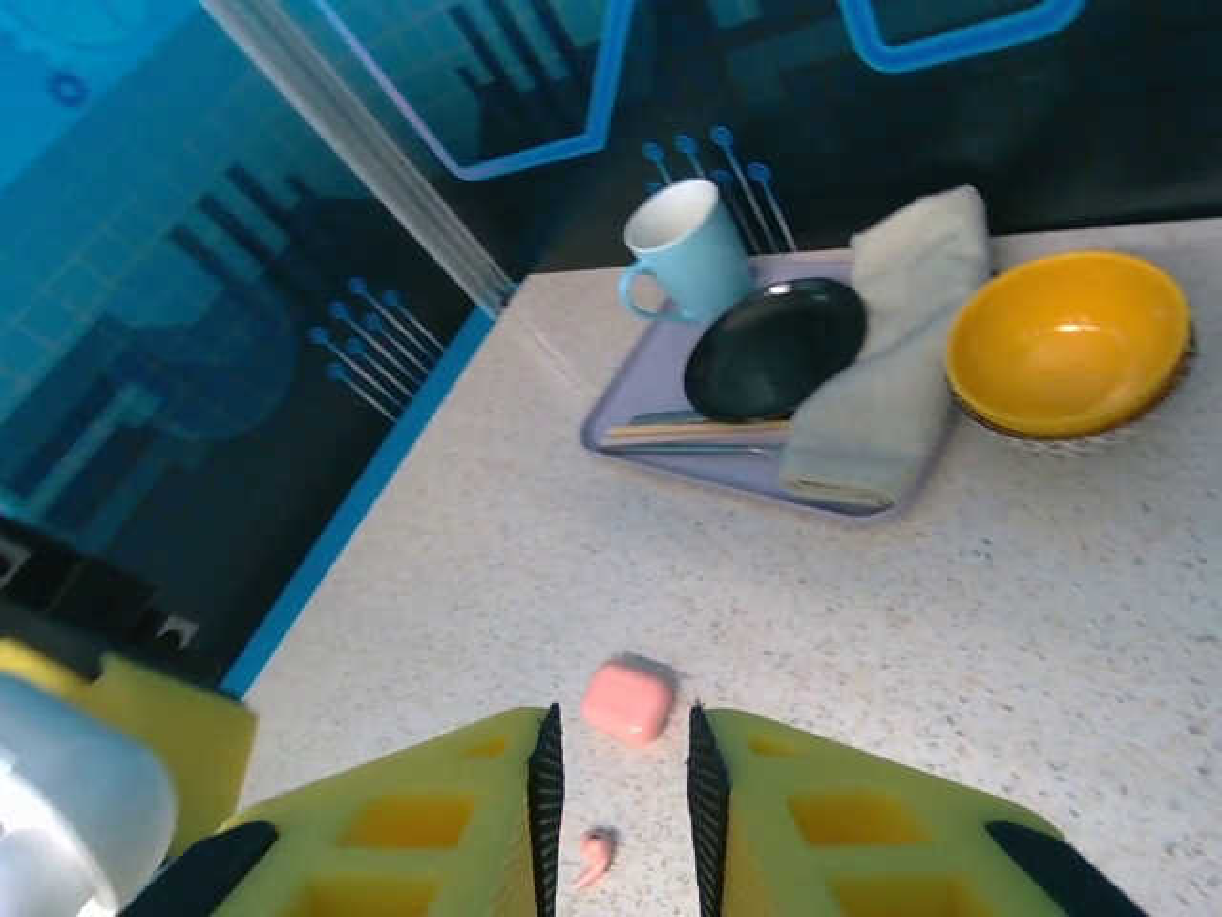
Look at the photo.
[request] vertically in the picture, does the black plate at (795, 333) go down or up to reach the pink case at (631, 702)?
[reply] Down.
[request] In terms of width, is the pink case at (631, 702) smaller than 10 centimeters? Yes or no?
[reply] Yes.
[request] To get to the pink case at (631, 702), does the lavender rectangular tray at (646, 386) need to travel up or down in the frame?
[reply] Down.
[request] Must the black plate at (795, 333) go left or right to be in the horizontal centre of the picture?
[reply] Left.
